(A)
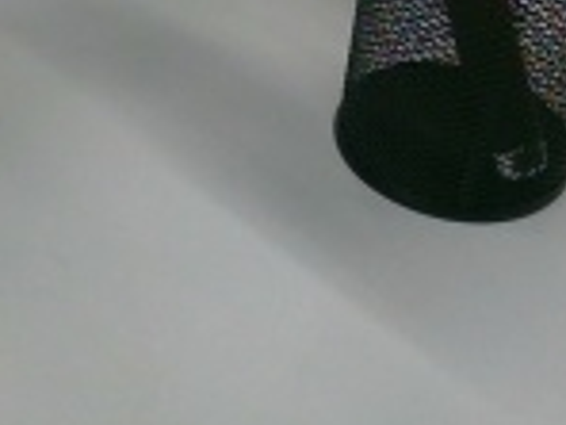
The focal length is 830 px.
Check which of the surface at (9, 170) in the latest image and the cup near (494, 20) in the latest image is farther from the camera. The surface at (9, 170) in the latest image.
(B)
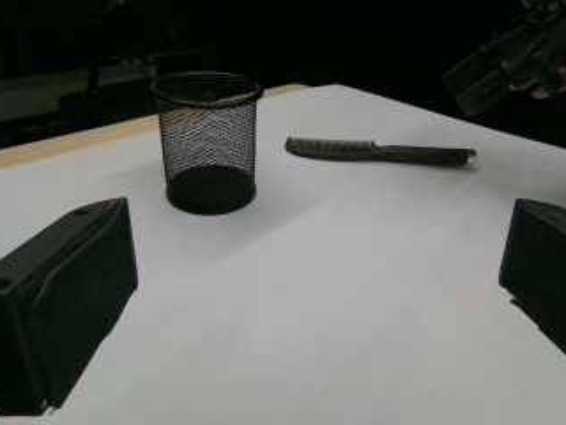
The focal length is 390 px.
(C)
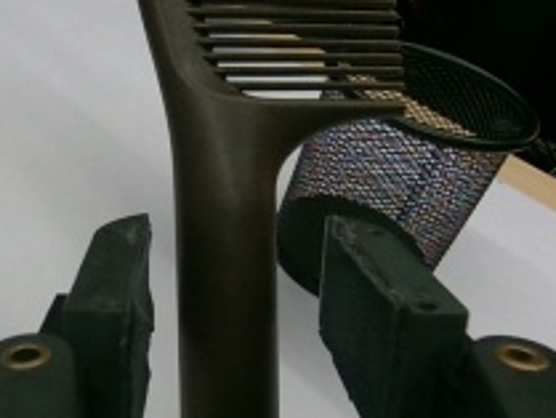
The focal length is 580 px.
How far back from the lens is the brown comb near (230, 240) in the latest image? 8.7 cm.
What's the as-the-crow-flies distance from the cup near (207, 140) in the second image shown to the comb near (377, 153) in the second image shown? 21.8 cm.
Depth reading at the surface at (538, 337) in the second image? 23.9 cm.
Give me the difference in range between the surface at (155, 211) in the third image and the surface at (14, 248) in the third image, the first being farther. 4.9 cm.
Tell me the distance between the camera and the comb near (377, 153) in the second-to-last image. 43.7 cm.
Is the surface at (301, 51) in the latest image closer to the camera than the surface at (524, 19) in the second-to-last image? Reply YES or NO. YES.
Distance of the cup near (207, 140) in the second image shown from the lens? 29.6 cm.
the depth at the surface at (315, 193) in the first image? 27.1 cm.
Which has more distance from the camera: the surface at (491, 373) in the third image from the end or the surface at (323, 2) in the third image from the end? The surface at (323, 2) in the third image from the end.
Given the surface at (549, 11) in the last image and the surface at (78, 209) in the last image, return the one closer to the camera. The surface at (78, 209) in the last image.
